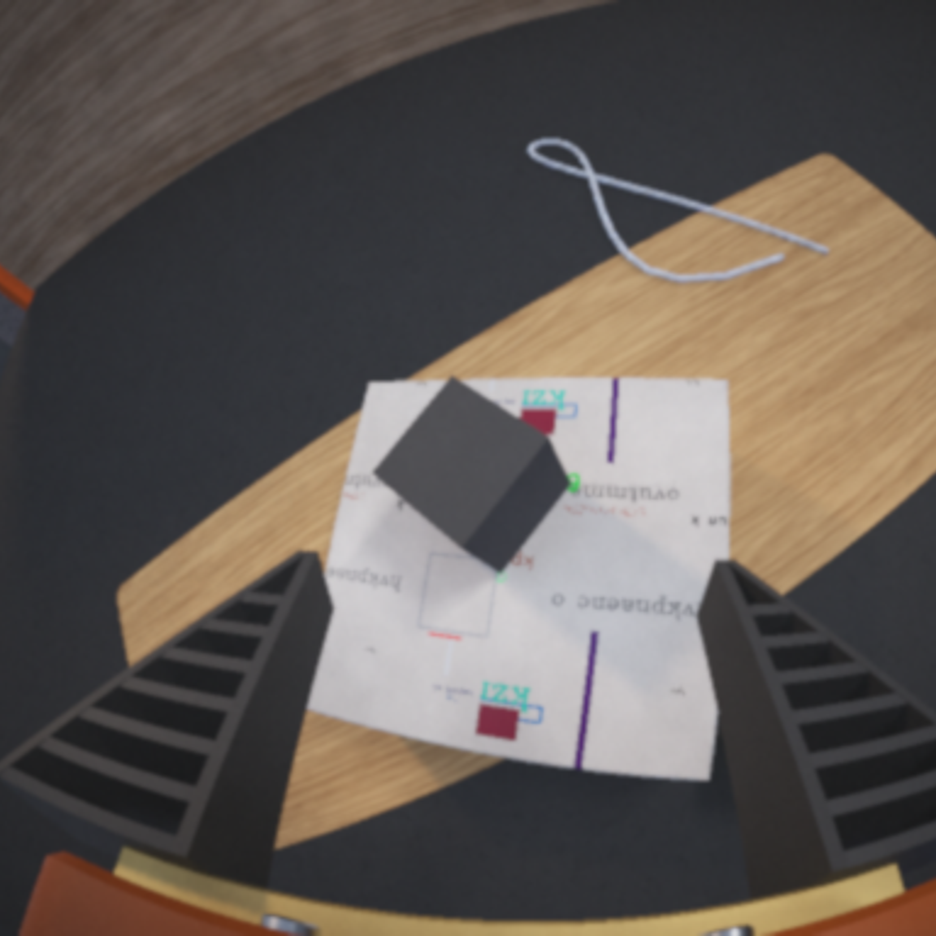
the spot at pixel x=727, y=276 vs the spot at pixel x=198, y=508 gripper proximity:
the spot at pixel x=727, y=276
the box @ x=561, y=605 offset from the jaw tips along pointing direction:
0.07 meters
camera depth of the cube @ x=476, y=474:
0.17 meters
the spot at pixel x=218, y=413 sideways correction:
left: 0.22 meters
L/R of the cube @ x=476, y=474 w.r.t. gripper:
left
